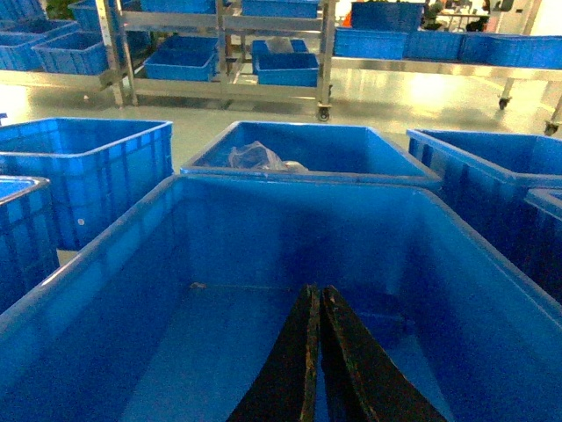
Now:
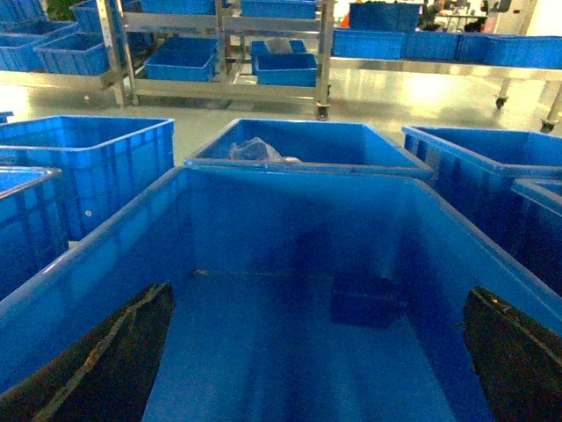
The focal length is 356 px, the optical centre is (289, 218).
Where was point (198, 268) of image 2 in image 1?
[195, 281]
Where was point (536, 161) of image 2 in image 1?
[544, 166]
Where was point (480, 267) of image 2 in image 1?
[500, 293]
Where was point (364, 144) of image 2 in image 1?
[369, 150]
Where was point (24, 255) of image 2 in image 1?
[8, 272]
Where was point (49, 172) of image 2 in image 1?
[37, 182]
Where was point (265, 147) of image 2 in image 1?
[265, 151]
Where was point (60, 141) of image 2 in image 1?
[55, 145]
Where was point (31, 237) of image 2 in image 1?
[16, 253]
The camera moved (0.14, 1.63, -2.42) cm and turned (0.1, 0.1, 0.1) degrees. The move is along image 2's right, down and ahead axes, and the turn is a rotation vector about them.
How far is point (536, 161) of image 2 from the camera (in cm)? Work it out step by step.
Match in image 1: (544, 166)
Lens distortion: small
With the camera's turn undone = (544, 166) rotated by (-0.1, -0.1, -0.1) degrees = (543, 166)
Parallax in x = 543 - 536 = 7 px, too small to triangulate
Depth by eye: about 88.6 cm
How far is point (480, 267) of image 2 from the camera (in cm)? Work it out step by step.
Match in image 1: (500, 293)
Lens distortion: small
With the camera's turn undone = (500, 293) rotated by (-0.1, -0.1, -0.1) degrees = (499, 293)
Parallax in y = 293 - 267 = 26 px
Pixels from centre = 293 - 218 = 75 px
Depth = (focal length * move down - pixels from centre * move ahead) / parallax = (356 * 1.63 - 75 * (-2.42)) / 26 = (580.28 - (-181.5)) / 26 = 761.78 / 26 = 29.3 cm
